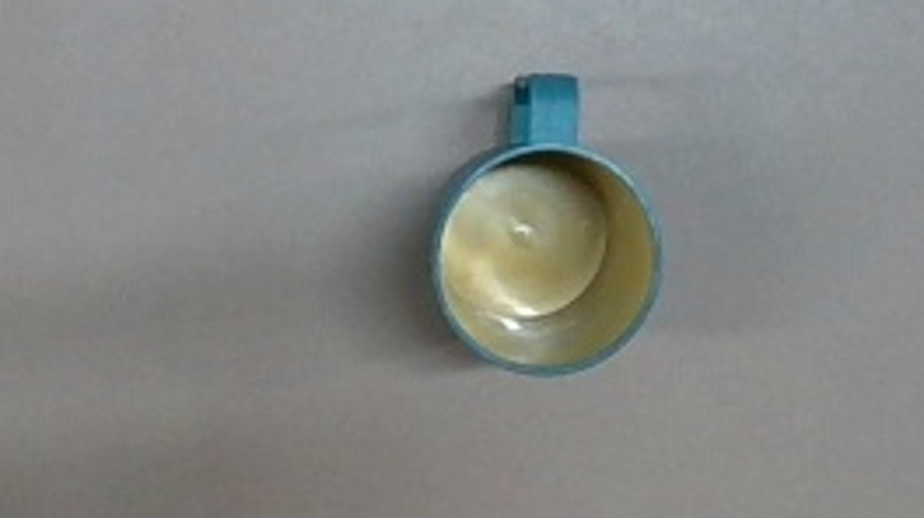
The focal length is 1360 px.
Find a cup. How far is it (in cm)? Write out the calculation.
Pixel: (547, 232)
Endpoints: (484, 157), (604, 354)
Span in the image = sqrt((604 - 484)**2 + (354 - 157)**2) = 231 px
Actual span ~ 9.2 cm
Distance from the camera = focal length * actual span / span in the image = 1360 * 9.2 / 231 = 54.2 cm
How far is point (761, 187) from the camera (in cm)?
56.6
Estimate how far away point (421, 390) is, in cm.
57.9
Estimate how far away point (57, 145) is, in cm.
57.8
